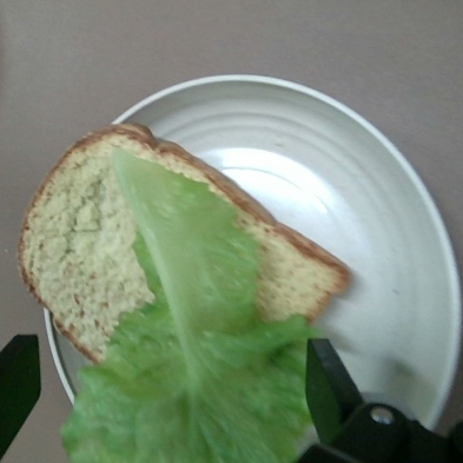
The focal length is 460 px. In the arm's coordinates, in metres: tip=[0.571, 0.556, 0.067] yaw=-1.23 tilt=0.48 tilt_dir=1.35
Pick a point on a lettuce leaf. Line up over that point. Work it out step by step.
Lettuce leaf: pixel (197, 383)
Spot straight below the gripper: (194, 340)
Offset right in the image ≈ -0.001 m
Offset up in the image ≈ -0.018 m
Image right, in the arm's axes = (cos(yaw), sin(yaw)) = (cos(-1.23), sin(-1.23)) = (0.334, -0.942)
Image up, in the arm's axes = (-sin(yaw), cos(yaw)) = (0.942, 0.334)
Move = offset right * image right + offset up * image up = -0.001 * (0.334, -0.942) + (-0.018) * (0.942, 0.334) = (-0.017, -0.005) m
New position = tip + move = (0.571, 0.556) + (-0.017, -0.005) = (0.554, 0.551) m
Length of the move = sqrt((-0.017)^2 + (-0.005)^2) = 0.018 m
Lined up to begin with (within 0.02 m)? 0.018 < 0.02, so yes
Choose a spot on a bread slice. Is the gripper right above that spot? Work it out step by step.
Bread slice: pixel (79, 268)
Spot straight below the gripper: (194, 340)
Offset right in the image ≈ -0.070 m
Offset up in the image ≈ 0.026 m
Image right, in the arm's axes = (cos(yaw), sin(yaw)) = (cos(-1.23), sin(-1.23)) = (0.334, -0.942)
Image up, in the arm's axes = (-sin(yaw), cos(yaw)) = (0.942, 0.334)
Move = offset right * image right + offset up * image up = -0.070 * (0.334, -0.942) + 0.026 * (0.942, 0.334) = (0.001, 0.075) m
New position = tip + move = (0.571, 0.556) + (0.001, 0.075) = (0.572, 0.631) m
Length of the move = sqrt(0.001^2 + 0.075^2) = 0.075 m
Lined up (within 0.02 m)? 0.075 >= 0.02, so no
